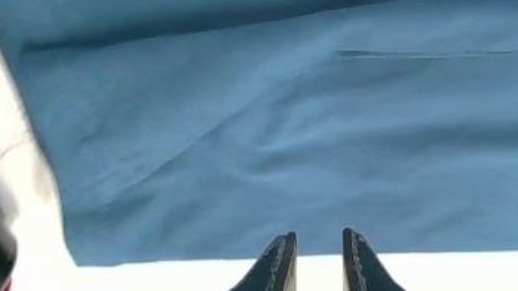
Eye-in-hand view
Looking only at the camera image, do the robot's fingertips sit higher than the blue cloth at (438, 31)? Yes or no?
No.

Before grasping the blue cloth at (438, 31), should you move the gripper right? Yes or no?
Yes

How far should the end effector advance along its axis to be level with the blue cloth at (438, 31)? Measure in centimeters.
Close to 8.0 centimeters.

